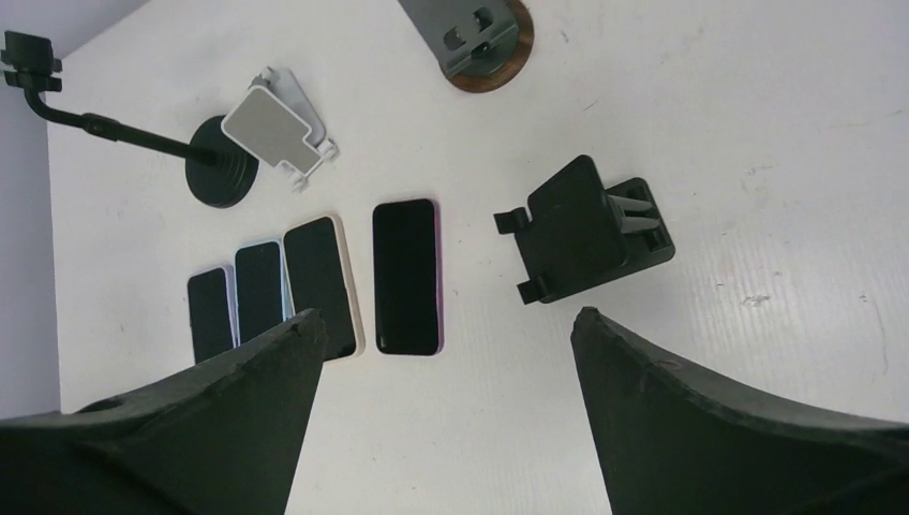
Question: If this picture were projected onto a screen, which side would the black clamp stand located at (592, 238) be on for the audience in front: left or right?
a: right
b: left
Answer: a

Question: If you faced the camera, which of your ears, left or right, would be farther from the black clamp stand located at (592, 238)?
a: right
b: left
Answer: a

